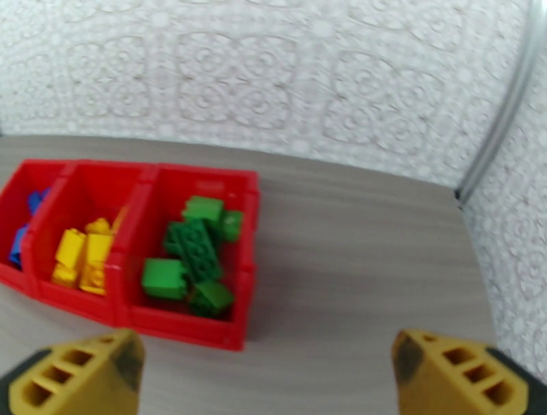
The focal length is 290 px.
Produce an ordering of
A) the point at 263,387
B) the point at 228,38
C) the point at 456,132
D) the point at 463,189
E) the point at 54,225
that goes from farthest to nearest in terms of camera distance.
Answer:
1. the point at 463,189
2. the point at 456,132
3. the point at 228,38
4. the point at 54,225
5. the point at 263,387

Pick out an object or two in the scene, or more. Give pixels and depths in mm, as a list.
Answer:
- patterned wall (239, 76): 401 mm
- red tray (206, 179): 309 mm
- grey wood-grain table (356, 246): 355 mm

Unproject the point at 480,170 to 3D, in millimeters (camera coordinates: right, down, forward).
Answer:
(406, -74, 437)

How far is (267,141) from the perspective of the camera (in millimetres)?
482

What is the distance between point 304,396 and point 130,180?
11.98 inches

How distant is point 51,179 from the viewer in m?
0.311

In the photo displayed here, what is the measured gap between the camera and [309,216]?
1.252ft

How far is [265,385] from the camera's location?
230 millimetres

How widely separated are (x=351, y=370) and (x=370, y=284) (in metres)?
0.110

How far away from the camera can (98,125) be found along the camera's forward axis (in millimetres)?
479

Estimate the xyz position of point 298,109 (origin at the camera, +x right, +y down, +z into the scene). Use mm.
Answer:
(42, -158, 434)

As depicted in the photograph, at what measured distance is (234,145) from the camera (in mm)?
495

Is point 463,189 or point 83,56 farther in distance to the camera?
point 463,189

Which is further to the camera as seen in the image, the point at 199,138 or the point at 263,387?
the point at 199,138

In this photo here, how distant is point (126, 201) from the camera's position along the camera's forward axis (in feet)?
1.113

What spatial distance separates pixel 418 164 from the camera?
47.8 centimetres

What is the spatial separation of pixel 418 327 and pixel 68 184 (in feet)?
1.471
